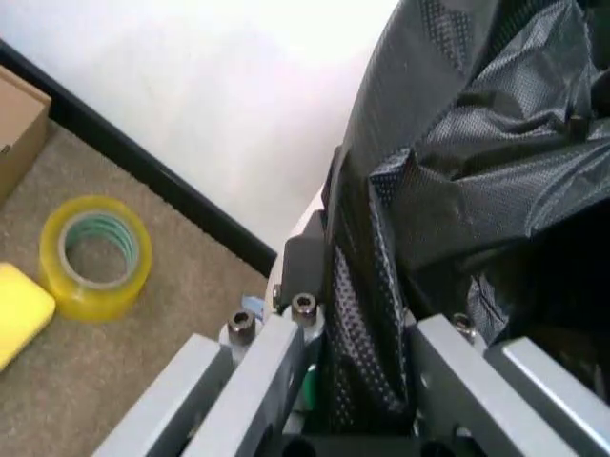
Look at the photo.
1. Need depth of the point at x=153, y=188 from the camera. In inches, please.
19.5 inches
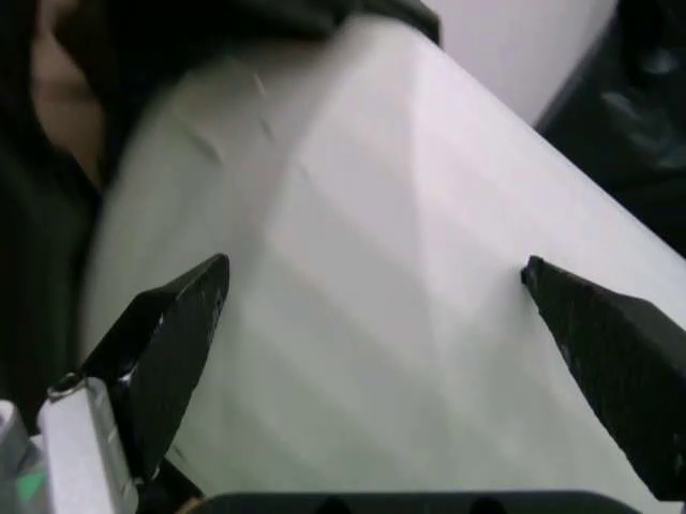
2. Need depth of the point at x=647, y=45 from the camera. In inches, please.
11.2 inches
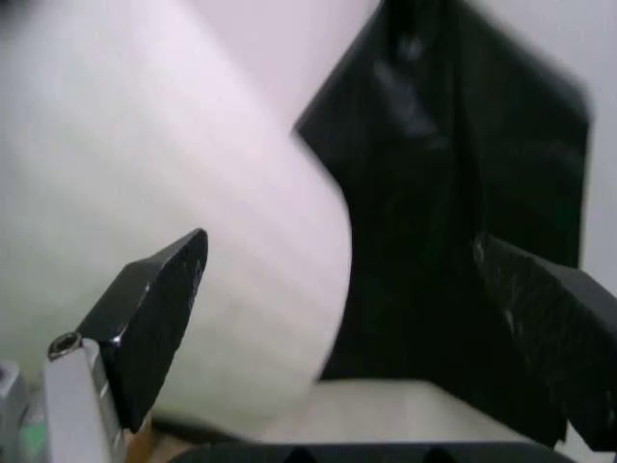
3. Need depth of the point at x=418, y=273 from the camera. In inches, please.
14.0 inches
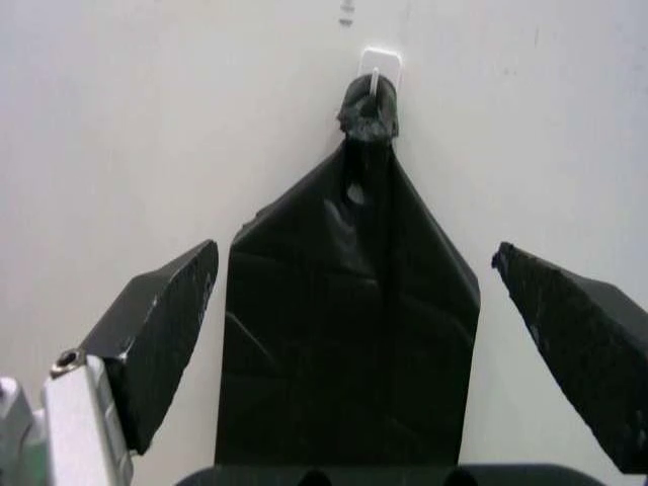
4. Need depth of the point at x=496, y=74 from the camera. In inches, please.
14.3 inches
